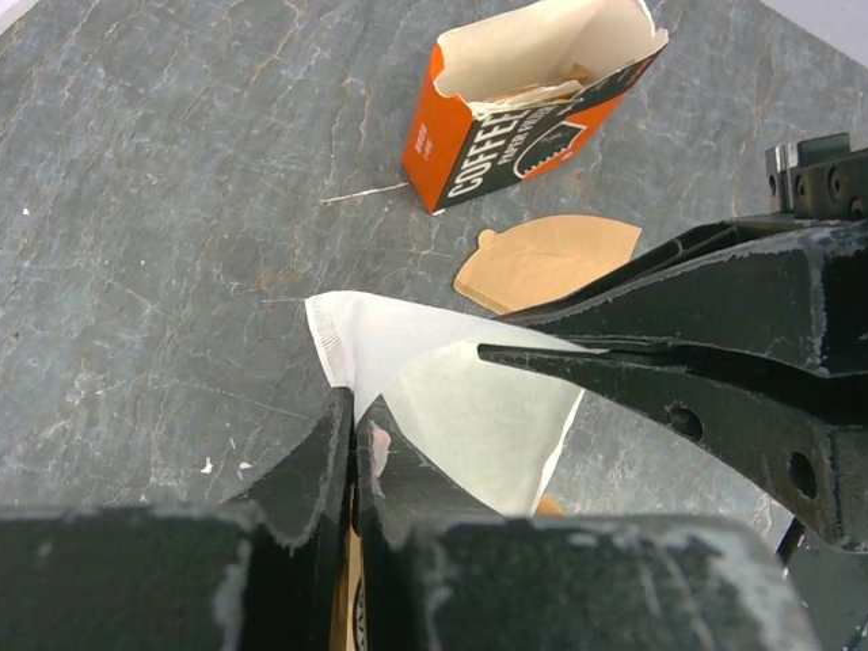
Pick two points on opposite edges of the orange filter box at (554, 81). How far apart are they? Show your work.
Real size ≈ 16.0 cm
Edge pixels: (410, 132), (666, 42)
Apparent size = sqrt((666 - 410)^2 + (132 - 42)^2) = 271 px
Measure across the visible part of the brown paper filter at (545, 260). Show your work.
Real size ≈ 14.7 cm
Edge pixels: (455, 280), (635, 241)
Apparent size = sqrt((635 - 455)^2 + (280 - 241)^2) = 184 px
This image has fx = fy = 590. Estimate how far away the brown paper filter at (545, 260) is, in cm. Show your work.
Depth = focal length * real size / apparent size = 590 * 14.7 / 184 = 47.1 cm
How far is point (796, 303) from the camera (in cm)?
9.1
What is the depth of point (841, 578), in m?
0.40
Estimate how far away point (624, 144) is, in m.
0.47
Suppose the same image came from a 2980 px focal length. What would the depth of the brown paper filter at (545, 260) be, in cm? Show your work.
Depth = focal length * real size / apparent size = 2980 * 14.7 / 184 = 238.1 cm
